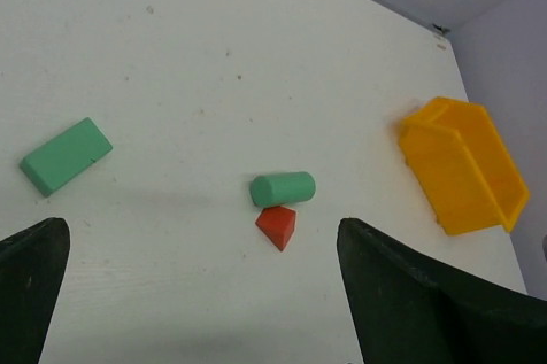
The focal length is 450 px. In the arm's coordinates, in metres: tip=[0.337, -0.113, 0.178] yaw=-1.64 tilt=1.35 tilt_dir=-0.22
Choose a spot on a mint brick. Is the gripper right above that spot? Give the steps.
Mint brick: pixel (66, 155)
Where the gripper would land: (48, 321)
Error right in the image: about -0.011 m, after correcting for the viewing angle (in raw pixels, the point is right of the landing spot)
Error up in the image: about 0.105 m
Image right, in the arm's axes = (cos(yaw), sin(yaw)) = (cos(-1.64), sin(-1.64)) = (-0.069, -0.998)
Image up, in the arm's axes = (-sin(yaw), cos(yaw)) = (0.998, -0.069)
Move = error right * image right + error up * image up = -0.011 * (-0.069, -0.998) + 0.105 * (0.998, -0.069) = (0.106, 0.004) m
Goal = tip + move = (0.337, -0.113) + (0.106, 0.004) = (0.443, -0.109) m
Length of the move = sqrt(0.106^2 + 0.004^2) = 0.106 m
Lined up (within 0.02 m)? 0.106 >= 0.02, so no
